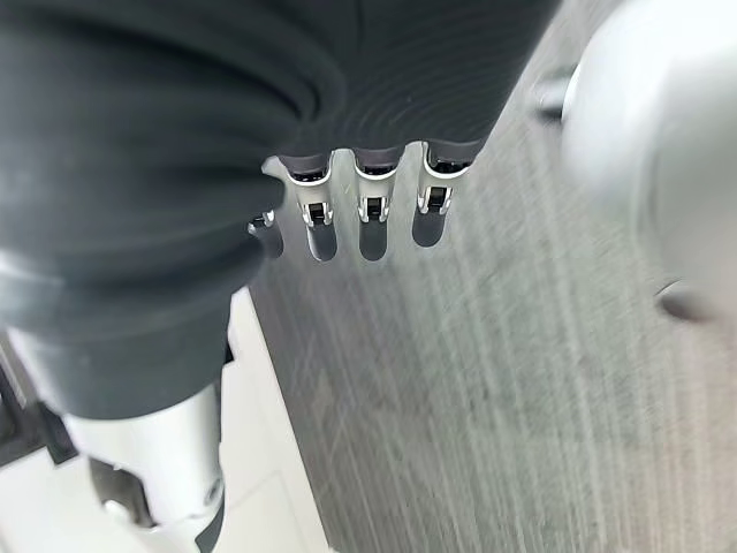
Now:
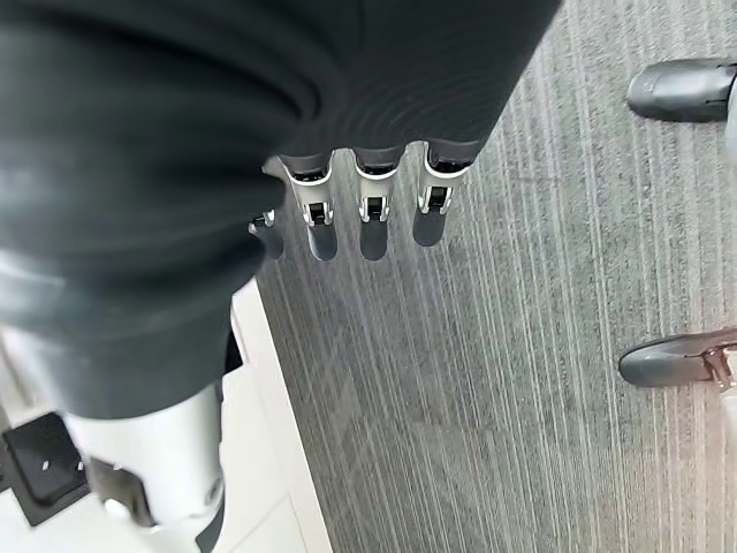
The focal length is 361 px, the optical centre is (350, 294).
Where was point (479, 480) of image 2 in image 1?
[427, 460]
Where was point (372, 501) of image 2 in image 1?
[348, 480]
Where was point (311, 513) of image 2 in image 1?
[297, 489]
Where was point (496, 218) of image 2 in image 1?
hidden
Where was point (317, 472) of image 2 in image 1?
[304, 453]
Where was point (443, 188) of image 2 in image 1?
on the gripper
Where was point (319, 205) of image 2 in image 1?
on the gripper
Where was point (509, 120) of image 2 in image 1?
hidden
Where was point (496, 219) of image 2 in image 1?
hidden
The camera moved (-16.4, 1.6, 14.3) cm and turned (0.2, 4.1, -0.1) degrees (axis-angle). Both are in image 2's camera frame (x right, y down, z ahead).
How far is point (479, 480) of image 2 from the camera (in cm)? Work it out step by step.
Match in image 1: (427, 460)
Lens distortion: small
Corrected for the turn = (427, 460) rotated by (-0.2, -4.1, 0.1) degrees = (400, 460)
Disparity in x = 400 - 479 = -79 px
Pixels from centre = 400 - 350 = 50 px
Depth = (focal length * move right - pixels from centre * move ahead) / disparity = (361 * (-16.4) - 50 * 14.3) / (-79) = (-5920.4 - 715) / (-79) = -6635.4 / (-79) = 84.0 cm
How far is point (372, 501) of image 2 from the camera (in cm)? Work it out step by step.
Match in image 1: (348, 480)
Lens distortion: small
Corrected for the turn = (348, 480) rotated by (-0.2, -4.1, 0.1) degrees = (322, 482)
Disparity in x = 322 - 372 = -50 px
Pixels from centre = 322 - 350 = -28 px
Depth = (focal length * move right - pixels from centre * move ahead) / disparity = (361 * (-16.4) - (-28) * 14.3) / (-50) = (-5920.4 - (-400.4)) / (-50) = -5520 / (-50) = 110.4 cm
